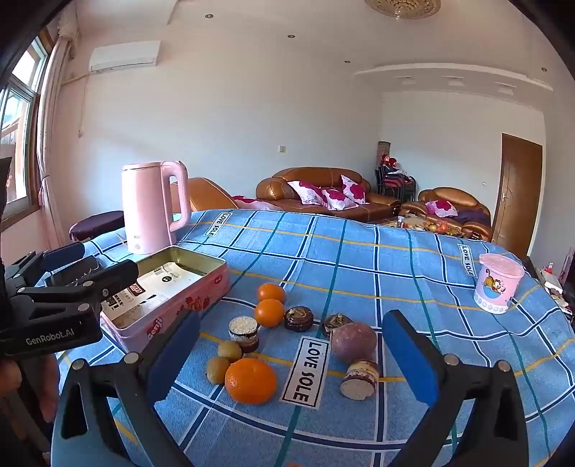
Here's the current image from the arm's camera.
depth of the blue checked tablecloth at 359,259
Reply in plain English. Around 16.7 inches.
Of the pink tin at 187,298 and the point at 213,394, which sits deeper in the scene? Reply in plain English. The pink tin at 187,298, I'd say.
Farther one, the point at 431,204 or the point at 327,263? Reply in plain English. The point at 431,204, I'd say.
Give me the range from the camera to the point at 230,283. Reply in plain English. It's about 14.0 inches away.
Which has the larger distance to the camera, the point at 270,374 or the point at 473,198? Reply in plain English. The farther one is the point at 473,198.
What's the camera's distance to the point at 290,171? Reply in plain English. I'd say 107.9 inches.
